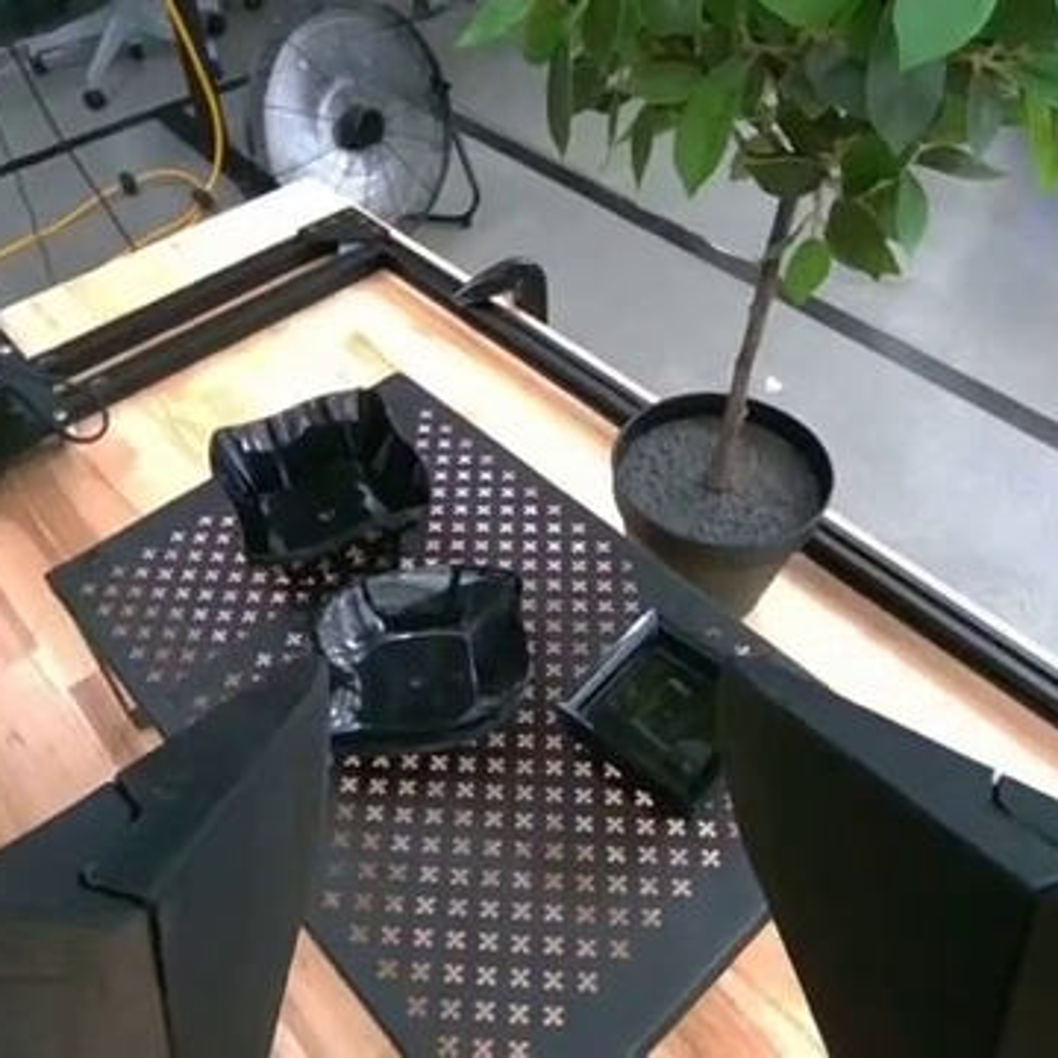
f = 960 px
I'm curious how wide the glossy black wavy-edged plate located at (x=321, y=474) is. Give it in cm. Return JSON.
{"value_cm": 8.8}

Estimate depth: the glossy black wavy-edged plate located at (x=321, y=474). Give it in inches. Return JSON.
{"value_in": 18.4}

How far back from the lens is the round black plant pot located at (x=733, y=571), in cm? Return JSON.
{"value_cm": 51.0}

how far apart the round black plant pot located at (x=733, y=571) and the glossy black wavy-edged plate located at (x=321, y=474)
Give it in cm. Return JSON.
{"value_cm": 22.4}

